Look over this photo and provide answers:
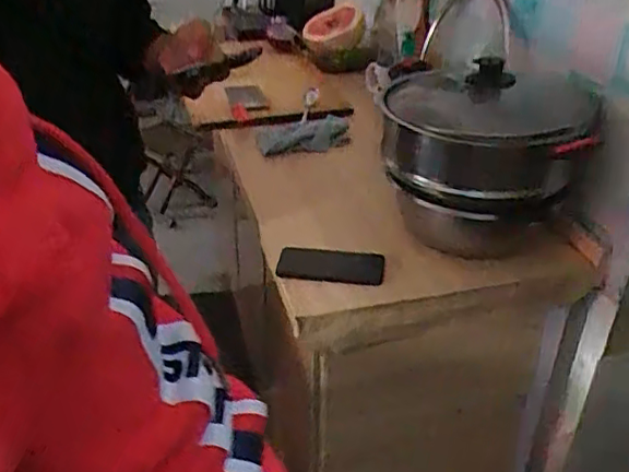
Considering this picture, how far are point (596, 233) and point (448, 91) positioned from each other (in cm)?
30.4

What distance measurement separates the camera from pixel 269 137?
4.531ft

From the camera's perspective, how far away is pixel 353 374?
1.004m

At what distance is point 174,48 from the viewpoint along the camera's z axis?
91.0cm

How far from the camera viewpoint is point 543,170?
2.978ft

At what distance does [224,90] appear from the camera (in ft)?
4.844

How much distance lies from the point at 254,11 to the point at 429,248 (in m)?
1.142

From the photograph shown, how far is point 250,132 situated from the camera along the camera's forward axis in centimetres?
139.1

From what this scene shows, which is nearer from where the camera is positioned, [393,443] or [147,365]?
[147,365]

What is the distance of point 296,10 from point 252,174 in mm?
979

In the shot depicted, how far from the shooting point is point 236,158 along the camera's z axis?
51.89 inches

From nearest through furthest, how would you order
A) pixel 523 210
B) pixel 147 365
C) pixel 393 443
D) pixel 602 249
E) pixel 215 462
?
pixel 147 365 < pixel 215 462 < pixel 523 210 < pixel 602 249 < pixel 393 443

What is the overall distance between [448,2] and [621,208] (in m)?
0.619

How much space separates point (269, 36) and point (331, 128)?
47.7 centimetres

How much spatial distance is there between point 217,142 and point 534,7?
0.640 meters

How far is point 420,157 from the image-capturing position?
2.994 feet

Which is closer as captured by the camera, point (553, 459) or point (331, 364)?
point (331, 364)

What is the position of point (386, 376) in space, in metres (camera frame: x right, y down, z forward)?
(0.109, 0.214, 1.029)

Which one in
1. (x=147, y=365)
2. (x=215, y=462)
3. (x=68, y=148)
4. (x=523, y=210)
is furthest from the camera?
(x=523, y=210)

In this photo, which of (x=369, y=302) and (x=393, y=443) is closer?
(x=369, y=302)

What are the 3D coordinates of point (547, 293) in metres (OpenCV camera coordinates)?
(0.356, 0.087, 1.027)

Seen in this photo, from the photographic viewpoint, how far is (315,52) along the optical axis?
159.9 cm

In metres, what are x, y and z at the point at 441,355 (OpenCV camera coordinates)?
(0.197, 0.185, 1.044)
